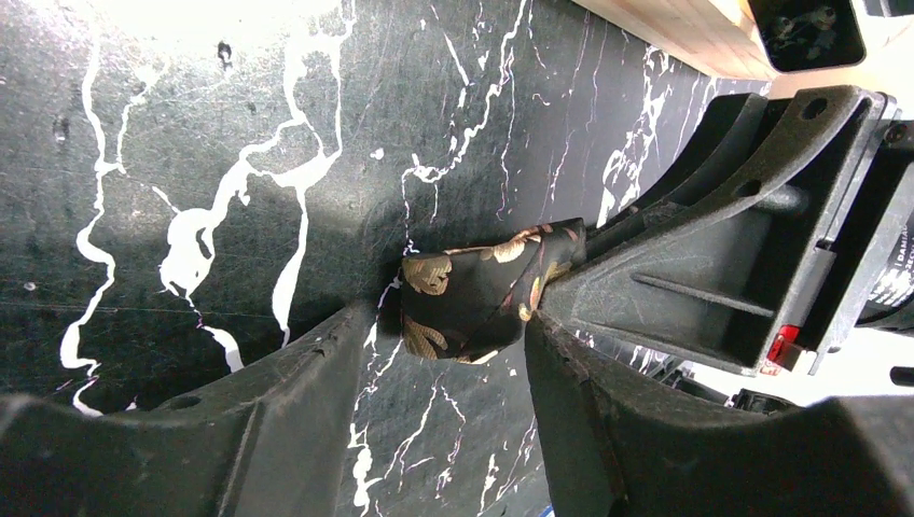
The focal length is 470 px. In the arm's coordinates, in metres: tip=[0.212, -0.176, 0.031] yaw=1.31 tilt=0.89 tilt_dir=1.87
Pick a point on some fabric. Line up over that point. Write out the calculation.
Fabric: at (474, 285)
Spot straight below the gripper: (441, 318)
Gap right in the image ~ 0.008 m
Gap up in the image ~ 0.012 m
Image right, in the arm's axes = (cos(yaw), sin(yaw)) = (cos(1.31), sin(1.31)) = (0.258, 0.966)
Image up, in the arm's axes = (-sin(yaw), cos(yaw)) = (-0.966, 0.258)
Move = gap right * image right + gap up * image up = 0.008 * (0.258, 0.966) + 0.012 * (-0.966, 0.258) = (-0.010, 0.011) m
Target = tip + move = (0.212, -0.176) + (-0.010, 0.011) = (0.202, -0.165) m
Distance to move = sqrt((-0.010)**2 + 0.011**2) = 0.015 m
Lined up to begin with (within 0.02 m)? 0.015 < 0.02, so yes
